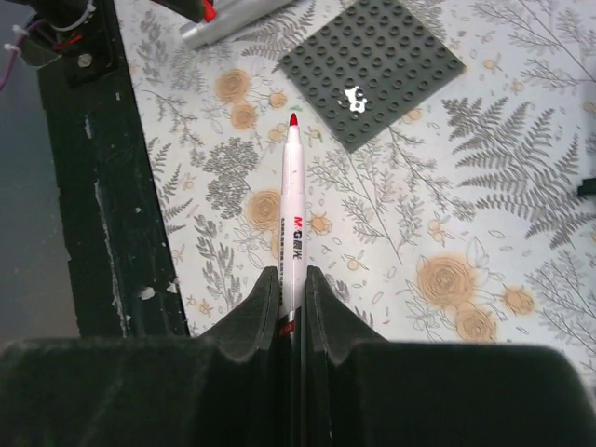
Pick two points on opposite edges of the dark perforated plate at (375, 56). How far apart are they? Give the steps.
True span ≈ 12.6 cm
Opposite edges: (315, 108), (422, 26)
Span in pixels = √((422 - 315)² + (108 - 26)²) = 135 px
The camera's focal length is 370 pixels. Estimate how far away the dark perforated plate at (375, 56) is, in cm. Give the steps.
Distance = focal length · true span / span in pixels = 370 · 12.6 / 135 = 34.5 cm
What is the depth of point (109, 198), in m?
0.404
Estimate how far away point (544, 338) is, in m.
0.276
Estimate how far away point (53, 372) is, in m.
0.031
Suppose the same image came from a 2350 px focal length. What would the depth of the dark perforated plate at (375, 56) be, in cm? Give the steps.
Distance = focal length · true span / span in pixels = 2350 · 12.6 / 135 = 219.3 cm
